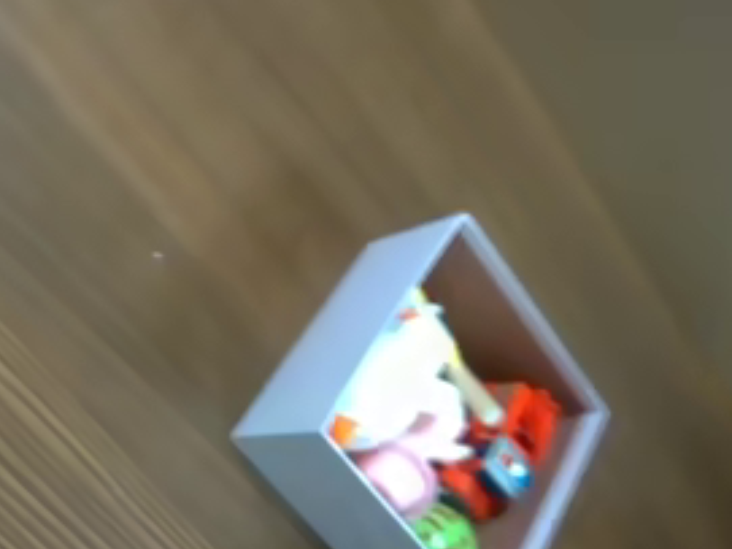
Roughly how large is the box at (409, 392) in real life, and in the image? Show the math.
Real size ~ 22.0 cm
Edge pixels: (325, 303), (551, 540)
Apparent size = sqrt((551 - 325)**2 + (540 - 303)**2) = 327 px
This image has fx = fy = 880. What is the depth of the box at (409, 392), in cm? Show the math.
Depth = focal length * real size / apparent size = 880 * 22.0 / 327 = 59.2 cm
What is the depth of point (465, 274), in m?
0.600
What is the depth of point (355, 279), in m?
0.605
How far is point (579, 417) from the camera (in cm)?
63.5
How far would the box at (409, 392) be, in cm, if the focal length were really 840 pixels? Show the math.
Depth = focal length * real size / apparent size = 840 * 22.0 / 327 = 56.5 cm
